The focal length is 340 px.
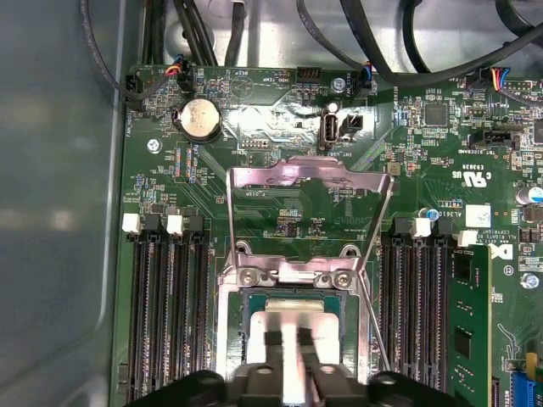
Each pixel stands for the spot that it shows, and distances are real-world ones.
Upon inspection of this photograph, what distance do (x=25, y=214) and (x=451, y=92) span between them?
0.199 m

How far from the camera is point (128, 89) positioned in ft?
0.551

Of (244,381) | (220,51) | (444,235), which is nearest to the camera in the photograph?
(244,381)

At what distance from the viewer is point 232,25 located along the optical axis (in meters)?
0.194

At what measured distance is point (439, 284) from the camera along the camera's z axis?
0.166 meters

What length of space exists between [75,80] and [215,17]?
0.098 meters

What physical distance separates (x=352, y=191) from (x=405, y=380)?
0.094 metres

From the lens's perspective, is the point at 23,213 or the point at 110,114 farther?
the point at 110,114

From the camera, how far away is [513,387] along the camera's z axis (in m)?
0.167

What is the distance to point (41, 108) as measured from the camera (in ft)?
0.376

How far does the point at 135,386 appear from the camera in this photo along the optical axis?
0.539ft

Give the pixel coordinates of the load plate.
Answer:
(307, 174)

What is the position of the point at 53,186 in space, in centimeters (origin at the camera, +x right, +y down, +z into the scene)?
(-7.9, -0.7, 12.3)

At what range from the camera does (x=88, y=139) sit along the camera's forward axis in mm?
146

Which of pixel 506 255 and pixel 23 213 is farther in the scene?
pixel 506 255

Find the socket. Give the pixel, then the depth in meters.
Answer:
(230, 326), 0.167 meters

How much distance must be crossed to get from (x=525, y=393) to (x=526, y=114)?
0.140 metres

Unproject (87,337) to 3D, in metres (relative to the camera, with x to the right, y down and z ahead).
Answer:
(-0.081, 0.058, 0.148)

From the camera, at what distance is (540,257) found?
172 millimetres
